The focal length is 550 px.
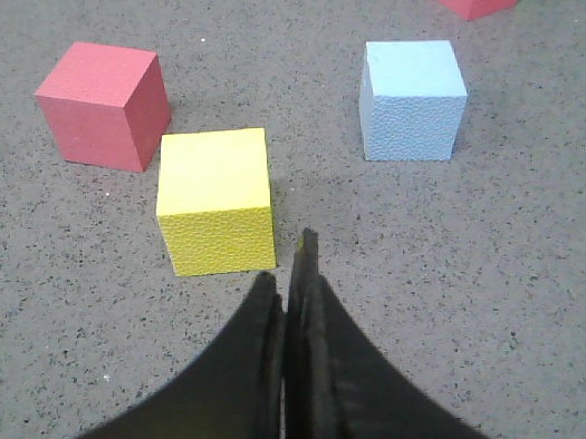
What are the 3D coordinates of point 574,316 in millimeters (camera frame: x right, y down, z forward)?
(156, 54, 310)

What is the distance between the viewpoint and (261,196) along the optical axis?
0.946 feet

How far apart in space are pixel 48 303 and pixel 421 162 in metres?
0.26

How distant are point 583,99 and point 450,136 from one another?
0.14 metres

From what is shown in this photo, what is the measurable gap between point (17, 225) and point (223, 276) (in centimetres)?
14.1

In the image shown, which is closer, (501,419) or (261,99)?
(501,419)

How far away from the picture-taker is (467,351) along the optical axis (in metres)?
0.30

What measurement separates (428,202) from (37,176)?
267 mm

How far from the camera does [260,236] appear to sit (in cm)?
30.4

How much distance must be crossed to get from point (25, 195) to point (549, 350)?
335 mm

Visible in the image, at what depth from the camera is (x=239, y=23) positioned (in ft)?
1.64

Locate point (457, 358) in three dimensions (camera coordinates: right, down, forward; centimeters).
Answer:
(8.7, 7.3, 29.6)

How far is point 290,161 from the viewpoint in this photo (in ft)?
1.27

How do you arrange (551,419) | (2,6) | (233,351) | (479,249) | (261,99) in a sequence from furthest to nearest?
(2,6), (261,99), (479,249), (551,419), (233,351)

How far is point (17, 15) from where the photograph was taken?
51.3 centimetres

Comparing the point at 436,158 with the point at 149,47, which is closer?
the point at 436,158

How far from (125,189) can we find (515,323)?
0.26 m

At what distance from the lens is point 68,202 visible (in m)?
0.37

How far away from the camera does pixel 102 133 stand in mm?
357

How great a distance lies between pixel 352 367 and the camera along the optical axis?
3.06 inches

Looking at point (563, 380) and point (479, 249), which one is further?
point (479, 249)

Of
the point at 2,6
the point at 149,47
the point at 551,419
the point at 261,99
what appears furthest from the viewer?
the point at 2,6

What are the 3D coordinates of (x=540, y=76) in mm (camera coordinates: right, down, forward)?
(201, -116, 443)
